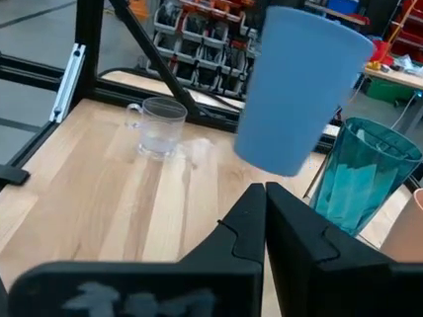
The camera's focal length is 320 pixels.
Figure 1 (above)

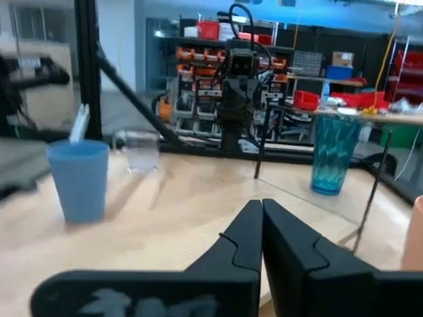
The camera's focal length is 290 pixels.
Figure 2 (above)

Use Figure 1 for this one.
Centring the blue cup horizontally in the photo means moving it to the left.
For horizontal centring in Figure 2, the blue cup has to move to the right.
